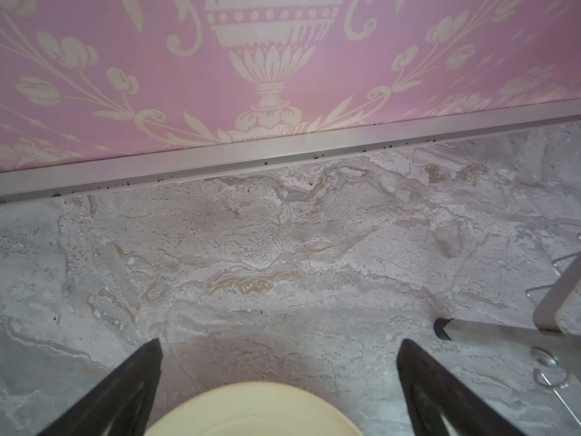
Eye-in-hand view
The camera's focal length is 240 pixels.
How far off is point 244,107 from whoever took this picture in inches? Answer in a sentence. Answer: From the viewpoint of this photo, point 244,107 is 8.3 in away.
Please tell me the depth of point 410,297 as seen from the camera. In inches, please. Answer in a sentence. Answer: Looking through the camera, point 410,297 is about 8.6 in away.
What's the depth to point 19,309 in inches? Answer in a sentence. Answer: Looking through the camera, point 19,309 is about 6.8 in away.
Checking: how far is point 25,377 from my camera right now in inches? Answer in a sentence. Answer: From the viewpoint of this photo, point 25,377 is 6.4 in away.
